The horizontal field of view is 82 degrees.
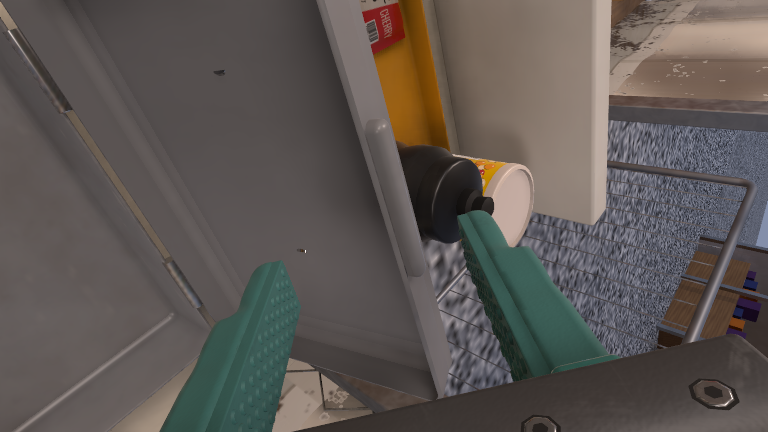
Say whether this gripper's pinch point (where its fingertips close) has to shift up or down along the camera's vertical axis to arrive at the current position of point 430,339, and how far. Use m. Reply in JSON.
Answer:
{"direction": "down", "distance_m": 0.043}

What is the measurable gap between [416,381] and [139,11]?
228 millimetres

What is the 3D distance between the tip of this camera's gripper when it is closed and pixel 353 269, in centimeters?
9.2

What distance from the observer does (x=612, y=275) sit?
15.989 feet

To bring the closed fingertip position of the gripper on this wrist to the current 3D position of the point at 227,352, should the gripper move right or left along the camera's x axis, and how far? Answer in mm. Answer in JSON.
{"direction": "left", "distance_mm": 35}

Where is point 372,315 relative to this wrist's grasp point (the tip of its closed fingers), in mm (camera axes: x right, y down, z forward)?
(-4, 42, 109)

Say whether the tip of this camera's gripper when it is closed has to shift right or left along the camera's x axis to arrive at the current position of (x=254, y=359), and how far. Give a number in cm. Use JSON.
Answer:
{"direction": "left", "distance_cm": 2.9}

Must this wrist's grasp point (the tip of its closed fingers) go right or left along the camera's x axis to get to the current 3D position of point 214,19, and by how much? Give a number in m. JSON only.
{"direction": "left", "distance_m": 0.066}

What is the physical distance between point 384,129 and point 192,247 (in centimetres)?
19.1

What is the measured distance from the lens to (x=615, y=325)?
18.062ft

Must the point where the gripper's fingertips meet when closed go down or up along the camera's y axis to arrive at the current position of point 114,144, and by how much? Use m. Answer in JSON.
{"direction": "up", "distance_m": 0.054}

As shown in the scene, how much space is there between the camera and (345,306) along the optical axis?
0.880ft

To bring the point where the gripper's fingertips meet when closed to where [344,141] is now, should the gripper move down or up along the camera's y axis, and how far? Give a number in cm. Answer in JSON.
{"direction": "up", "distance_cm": 4.7}

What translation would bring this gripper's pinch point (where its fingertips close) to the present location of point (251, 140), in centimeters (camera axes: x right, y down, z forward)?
(-6.1, -5.2, 6.4)

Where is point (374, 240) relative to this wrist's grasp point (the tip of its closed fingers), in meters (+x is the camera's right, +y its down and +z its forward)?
(-0.002, -0.004, 0.067)

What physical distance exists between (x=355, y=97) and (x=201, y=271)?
20.1 centimetres

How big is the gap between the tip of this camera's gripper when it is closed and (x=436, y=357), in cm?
9.2

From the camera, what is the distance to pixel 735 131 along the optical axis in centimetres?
949.9

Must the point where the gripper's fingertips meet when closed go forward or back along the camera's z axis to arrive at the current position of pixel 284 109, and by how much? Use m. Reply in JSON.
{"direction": "forward", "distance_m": 0.041}

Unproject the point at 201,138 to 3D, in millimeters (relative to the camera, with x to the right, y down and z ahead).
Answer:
(-95, -40, 232)
